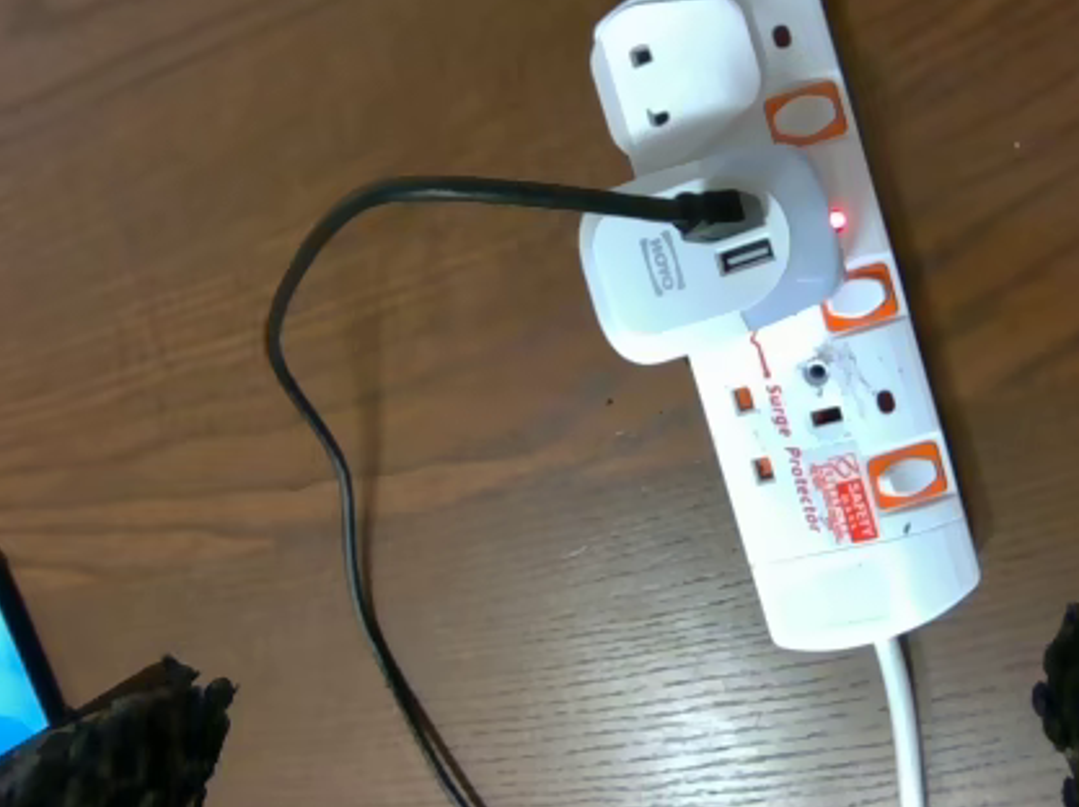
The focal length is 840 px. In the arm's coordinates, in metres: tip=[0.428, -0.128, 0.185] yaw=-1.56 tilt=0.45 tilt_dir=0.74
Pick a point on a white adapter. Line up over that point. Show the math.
White adapter: at (712, 63)
Spot straight below the gripper: (766, 463)
Error right in the image ≈ -0.017 m
Error up in the image ≈ 0.116 m
Image right, in the arm's axes = (cos(yaw), sin(yaw)) = (cos(-1.56), sin(-1.56)) = (0.011, -1.000)
Image up, in the arm's axes = (-sin(yaw), cos(yaw)) = (1.000, 0.011)
Move = error right * image right + error up * image up = -0.017 * (0.011, -1.000) + 0.116 * (1.000, 0.011) = (0.116, 0.018) m
Goal = tip + move = (0.428, -0.128) + (0.116, 0.018) = (0.544, -0.110) m
Distance to move = sqrt(0.116^2 + 0.018^2) = 0.117 m
Lined up already (within 0.02 m)? 0.117 >= 0.02, so no
